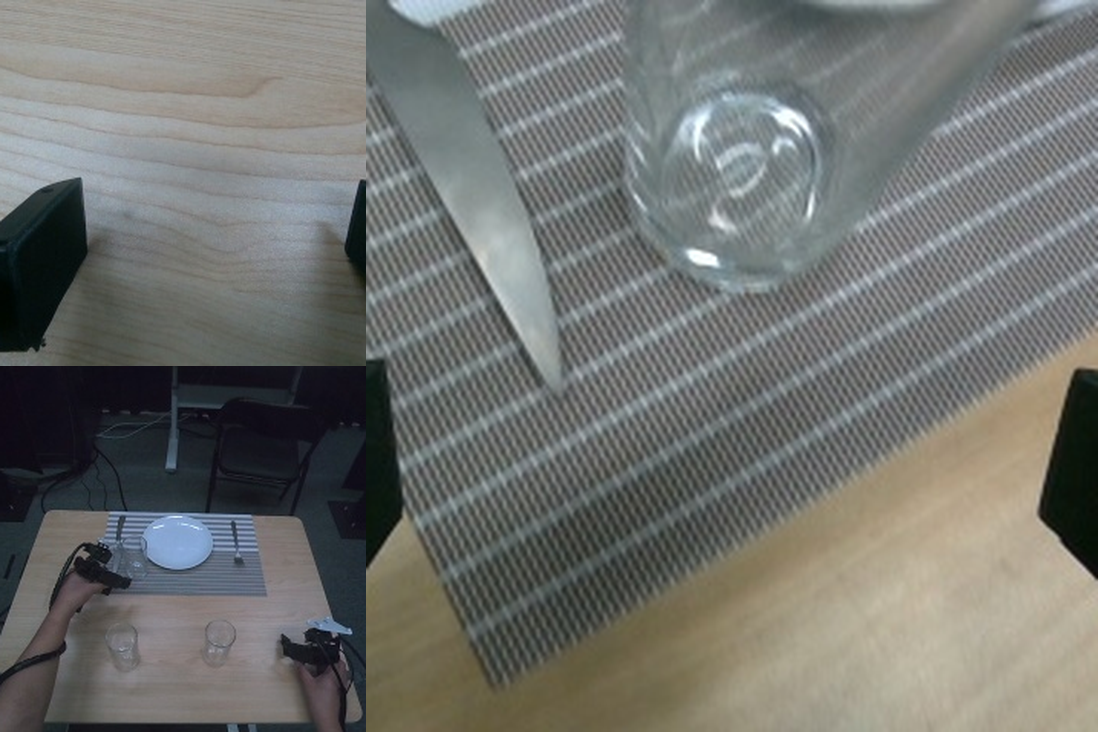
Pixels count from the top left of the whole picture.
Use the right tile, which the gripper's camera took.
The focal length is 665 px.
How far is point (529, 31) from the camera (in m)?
0.172
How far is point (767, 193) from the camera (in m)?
0.166
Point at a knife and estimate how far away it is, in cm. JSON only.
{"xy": [471, 196], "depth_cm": 15.7}
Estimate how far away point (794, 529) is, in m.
0.147
